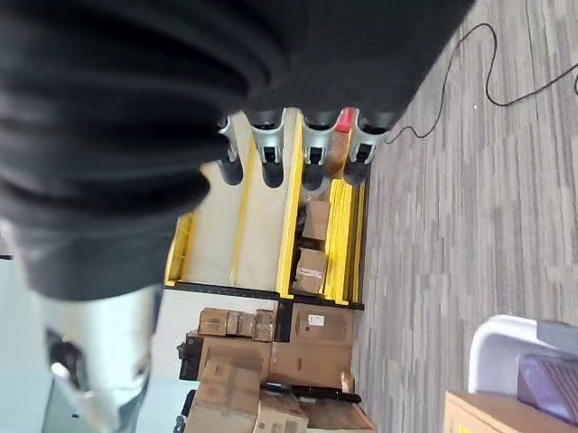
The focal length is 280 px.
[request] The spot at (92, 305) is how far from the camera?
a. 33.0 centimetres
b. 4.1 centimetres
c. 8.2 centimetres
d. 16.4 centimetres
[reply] c. 8.2 centimetres
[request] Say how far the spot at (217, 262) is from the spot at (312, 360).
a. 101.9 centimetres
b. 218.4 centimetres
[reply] a. 101.9 centimetres
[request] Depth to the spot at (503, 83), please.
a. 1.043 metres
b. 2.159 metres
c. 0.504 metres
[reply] a. 1.043 metres
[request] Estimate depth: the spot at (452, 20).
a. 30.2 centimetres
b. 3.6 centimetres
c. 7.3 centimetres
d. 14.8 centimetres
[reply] c. 7.3 centimetres
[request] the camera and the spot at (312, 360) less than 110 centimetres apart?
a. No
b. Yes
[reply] a. No
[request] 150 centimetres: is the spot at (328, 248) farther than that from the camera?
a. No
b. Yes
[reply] b. Yes
